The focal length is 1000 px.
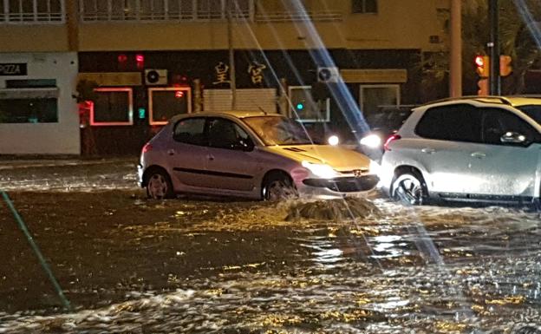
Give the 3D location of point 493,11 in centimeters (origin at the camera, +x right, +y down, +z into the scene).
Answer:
(484, -337, 2162)

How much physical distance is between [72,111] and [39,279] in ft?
93.8

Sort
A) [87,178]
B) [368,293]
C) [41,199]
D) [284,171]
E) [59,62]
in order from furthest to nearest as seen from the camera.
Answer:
[59,62], [87,178], [41,199], [284,171], [368,293]

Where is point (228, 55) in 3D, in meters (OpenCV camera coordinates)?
(-1.55, -4.12, 36.69)

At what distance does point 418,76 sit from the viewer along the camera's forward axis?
3756 centimetres

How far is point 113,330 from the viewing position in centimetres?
729

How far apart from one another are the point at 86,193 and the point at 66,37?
740 inches

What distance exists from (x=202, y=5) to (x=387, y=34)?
6.94 metres

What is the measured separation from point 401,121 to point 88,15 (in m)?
18.7

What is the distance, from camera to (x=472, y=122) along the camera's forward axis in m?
14.1

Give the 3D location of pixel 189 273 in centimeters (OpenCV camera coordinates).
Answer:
(-78, 103, 964)

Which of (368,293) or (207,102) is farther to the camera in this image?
(207,102)

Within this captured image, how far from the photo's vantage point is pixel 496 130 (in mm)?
13727

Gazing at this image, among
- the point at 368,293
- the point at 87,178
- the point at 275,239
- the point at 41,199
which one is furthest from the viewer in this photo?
the point at 87,178

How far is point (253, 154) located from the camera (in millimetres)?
14789

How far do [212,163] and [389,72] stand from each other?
2288cm

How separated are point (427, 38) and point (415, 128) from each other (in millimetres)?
23062

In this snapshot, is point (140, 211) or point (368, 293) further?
point (140, 211)

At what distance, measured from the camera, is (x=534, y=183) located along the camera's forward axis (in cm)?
1292

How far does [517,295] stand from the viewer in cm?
827

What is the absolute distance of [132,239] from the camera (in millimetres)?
12102

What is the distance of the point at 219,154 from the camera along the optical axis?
15.2m

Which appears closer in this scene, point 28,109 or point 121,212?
point 121,212
